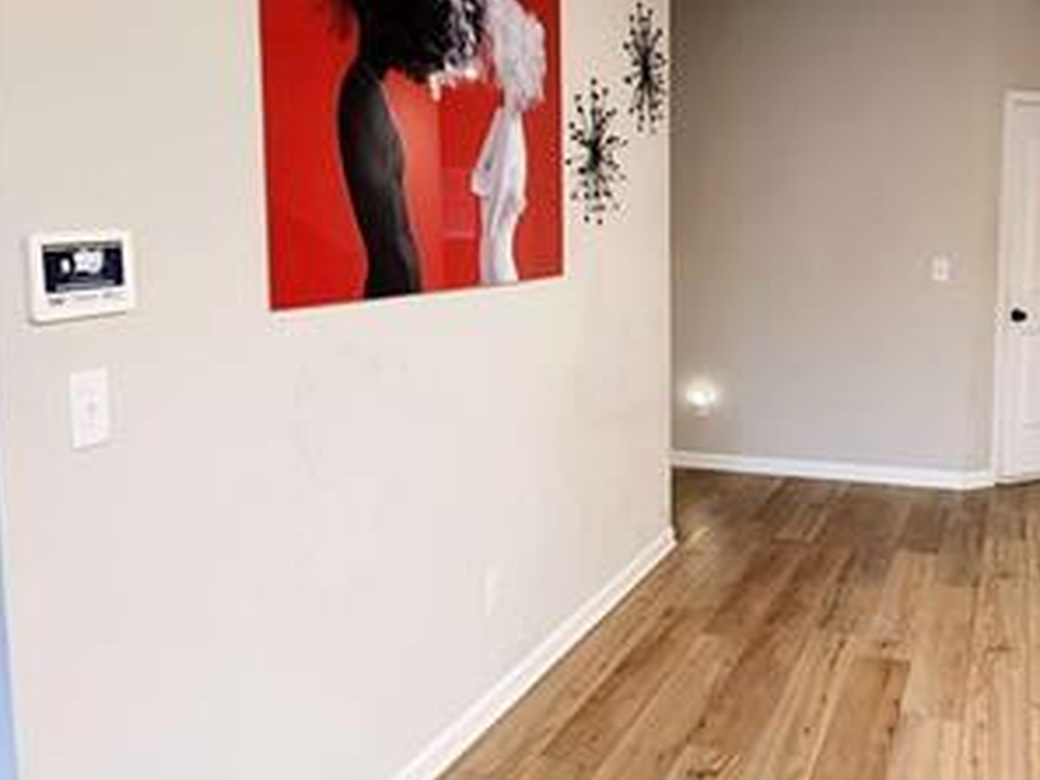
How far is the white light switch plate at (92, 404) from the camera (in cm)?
163.1
